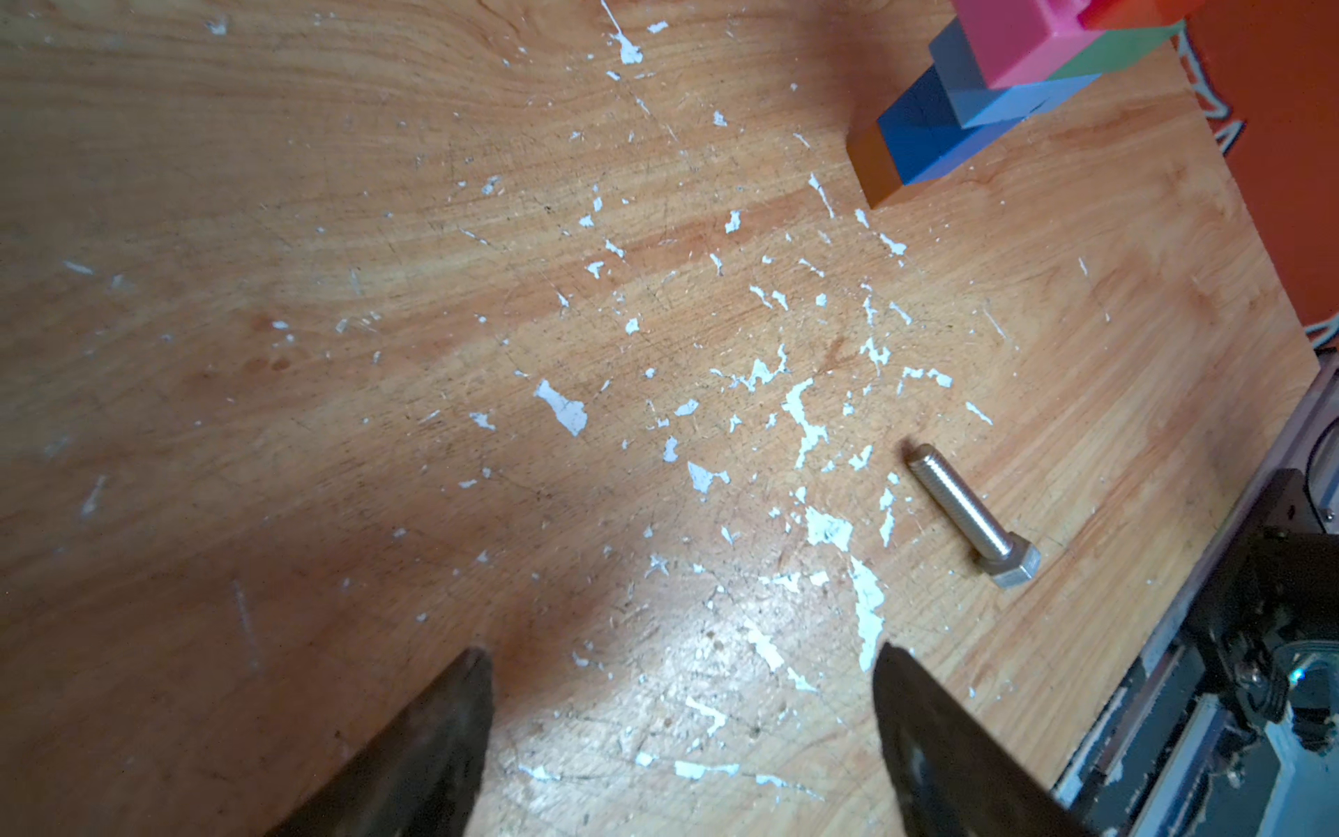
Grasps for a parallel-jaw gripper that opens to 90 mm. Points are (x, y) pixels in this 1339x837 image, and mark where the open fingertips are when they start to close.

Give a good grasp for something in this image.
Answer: [[939, 541], [977, 487]]

